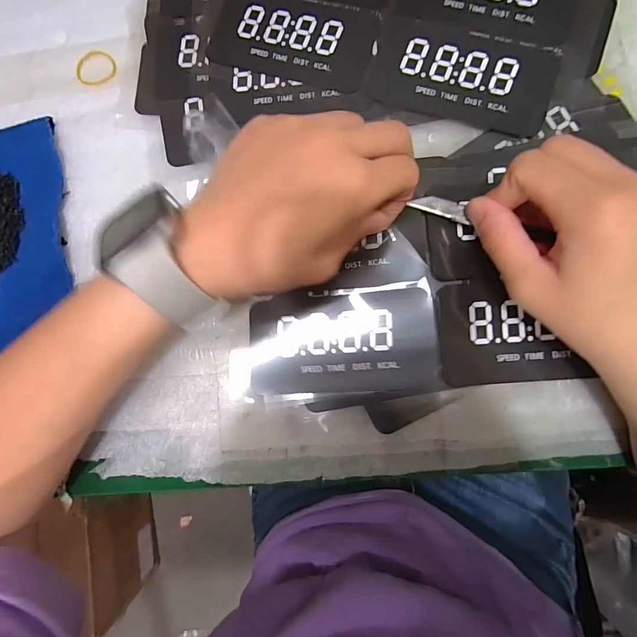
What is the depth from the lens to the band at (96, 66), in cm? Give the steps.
Opposite edges: (75, 68), (117, 68)
Real size across the line of sight ≈ 3.1 cm
Size in the image = 117 - 75 = 42 px
Focal length ≈ 370 px
Distance from the camera = focal length · real size / size in the image = 370 · 3.1 / 42 = 27.3 cm
